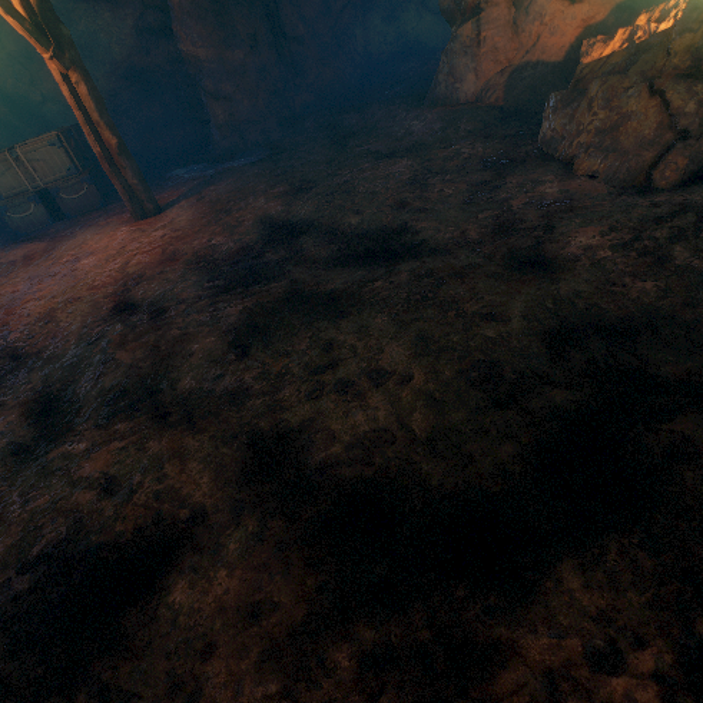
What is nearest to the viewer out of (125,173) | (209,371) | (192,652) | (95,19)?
(192,652)

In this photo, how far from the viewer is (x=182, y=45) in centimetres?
1055

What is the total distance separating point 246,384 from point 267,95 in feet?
33.8

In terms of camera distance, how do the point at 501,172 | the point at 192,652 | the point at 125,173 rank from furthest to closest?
the point at 125,173 → the point at 501,172 → the point at 192,652

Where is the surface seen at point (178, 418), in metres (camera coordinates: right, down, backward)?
(-1.39, 0.54, -3.61)

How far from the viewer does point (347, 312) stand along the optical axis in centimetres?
419

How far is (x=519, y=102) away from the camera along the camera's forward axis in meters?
7.93

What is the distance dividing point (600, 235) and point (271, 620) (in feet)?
12.6

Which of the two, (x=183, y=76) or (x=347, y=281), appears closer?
(x=347, y=281)

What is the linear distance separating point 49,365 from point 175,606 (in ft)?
12.3

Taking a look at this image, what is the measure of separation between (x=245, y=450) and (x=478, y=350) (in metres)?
1.76

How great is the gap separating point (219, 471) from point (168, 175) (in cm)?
1090

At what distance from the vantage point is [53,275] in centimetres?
754

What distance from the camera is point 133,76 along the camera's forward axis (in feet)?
41.4

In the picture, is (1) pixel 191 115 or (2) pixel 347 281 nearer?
(2) pixel 347 281

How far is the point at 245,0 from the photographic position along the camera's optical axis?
36.1 ft

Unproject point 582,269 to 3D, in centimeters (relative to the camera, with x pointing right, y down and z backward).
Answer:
(185, -65, -376)

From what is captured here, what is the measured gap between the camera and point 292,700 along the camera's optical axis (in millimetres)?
1867

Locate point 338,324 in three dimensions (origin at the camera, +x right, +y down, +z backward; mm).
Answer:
(-119, -239, -4070)

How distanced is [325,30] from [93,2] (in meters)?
6.45

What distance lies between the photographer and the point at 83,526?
2.97 meters

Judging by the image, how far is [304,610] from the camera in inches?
85.0

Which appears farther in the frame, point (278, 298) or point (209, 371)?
point (278, 298)
